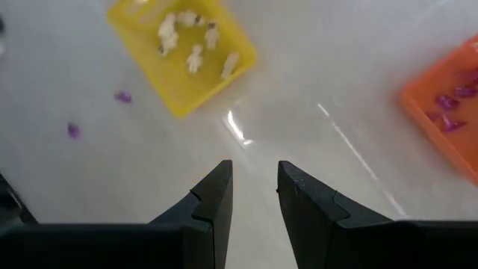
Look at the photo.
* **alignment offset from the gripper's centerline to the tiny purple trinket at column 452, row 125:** 0.233 metres to the right; 0.033 metres down.
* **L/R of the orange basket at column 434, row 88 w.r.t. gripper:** Right.
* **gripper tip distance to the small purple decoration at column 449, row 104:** 0.284 metres.
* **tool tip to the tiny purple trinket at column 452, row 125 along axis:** 0.163 metres.
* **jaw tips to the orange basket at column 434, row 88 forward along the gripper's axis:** 0.177 metres.
